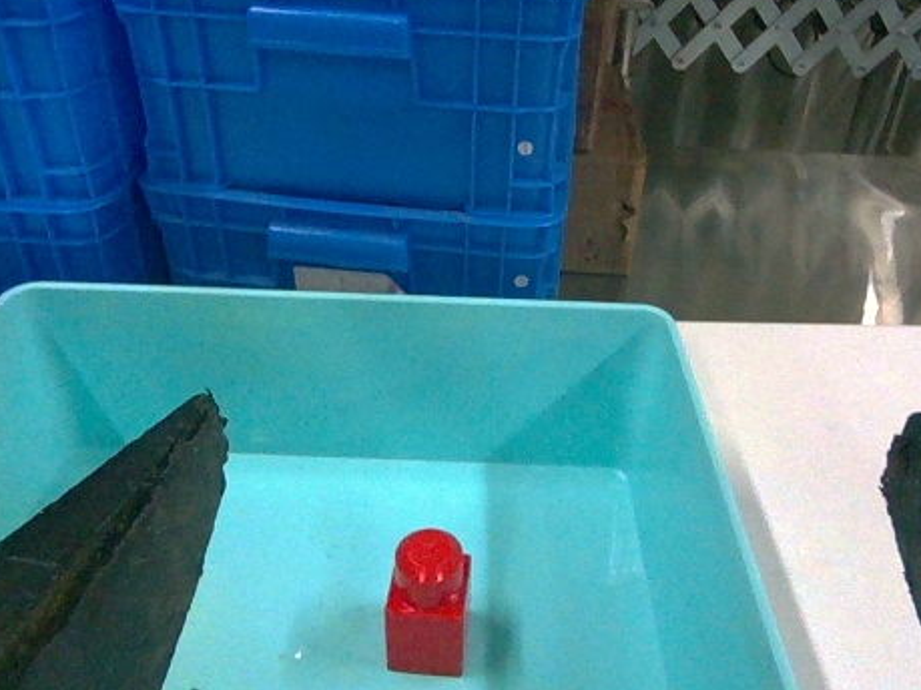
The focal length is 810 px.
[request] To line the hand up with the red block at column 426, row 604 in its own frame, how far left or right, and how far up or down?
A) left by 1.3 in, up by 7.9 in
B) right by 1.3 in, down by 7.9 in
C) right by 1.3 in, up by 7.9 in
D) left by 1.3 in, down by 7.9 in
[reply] D) left by 1.3 in, down by 7.9 in
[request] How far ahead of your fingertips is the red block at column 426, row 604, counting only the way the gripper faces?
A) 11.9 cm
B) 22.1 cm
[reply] A) 11.9 cm
